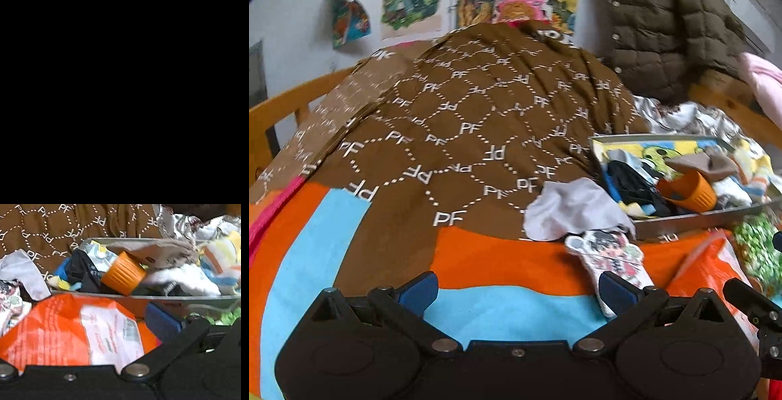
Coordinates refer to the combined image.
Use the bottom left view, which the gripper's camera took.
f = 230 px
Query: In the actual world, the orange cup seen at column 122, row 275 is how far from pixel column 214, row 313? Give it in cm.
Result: 16.2 centimetres
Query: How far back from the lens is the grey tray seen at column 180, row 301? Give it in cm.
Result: 34.3 centimetres
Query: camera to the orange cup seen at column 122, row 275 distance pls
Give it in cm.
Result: 36.0 centimetres
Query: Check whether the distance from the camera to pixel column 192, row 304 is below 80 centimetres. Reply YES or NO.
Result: YES
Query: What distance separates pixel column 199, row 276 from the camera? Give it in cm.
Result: 36.7 centimetres
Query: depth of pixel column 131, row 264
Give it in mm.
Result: 364 millimetres
